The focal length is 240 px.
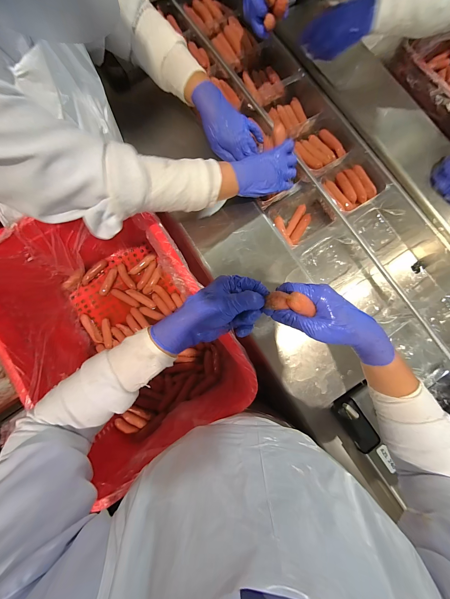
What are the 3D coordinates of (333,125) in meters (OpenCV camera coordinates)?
(0.263, -0.420, 0.571)

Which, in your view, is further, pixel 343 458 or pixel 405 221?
pixel 405 221

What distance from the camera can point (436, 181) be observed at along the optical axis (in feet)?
1.681

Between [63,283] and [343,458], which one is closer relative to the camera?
[343,458]

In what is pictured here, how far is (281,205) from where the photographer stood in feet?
1.810

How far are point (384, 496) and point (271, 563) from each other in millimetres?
425

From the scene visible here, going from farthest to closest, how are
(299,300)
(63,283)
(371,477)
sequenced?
(63,283)
(371,477)
(299,300)

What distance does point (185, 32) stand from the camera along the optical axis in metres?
0.639

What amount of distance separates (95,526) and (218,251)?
0.416 m

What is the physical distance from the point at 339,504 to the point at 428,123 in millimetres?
778

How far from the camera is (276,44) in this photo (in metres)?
0.600

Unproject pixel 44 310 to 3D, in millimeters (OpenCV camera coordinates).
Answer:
(-434, 26, 569)

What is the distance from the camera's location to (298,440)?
11.06 inches

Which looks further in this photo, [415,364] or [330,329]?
[415,364]

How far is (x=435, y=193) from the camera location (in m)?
0.520

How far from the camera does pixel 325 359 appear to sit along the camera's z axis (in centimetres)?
45.0

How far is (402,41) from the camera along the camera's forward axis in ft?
1.851

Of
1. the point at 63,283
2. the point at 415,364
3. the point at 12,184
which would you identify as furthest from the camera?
the point at 63,283

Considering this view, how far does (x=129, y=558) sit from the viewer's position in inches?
6.53

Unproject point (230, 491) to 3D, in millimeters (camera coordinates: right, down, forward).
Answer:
(5, 158, 194)

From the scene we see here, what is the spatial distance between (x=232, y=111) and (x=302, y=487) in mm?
588

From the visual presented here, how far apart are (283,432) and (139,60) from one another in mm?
694
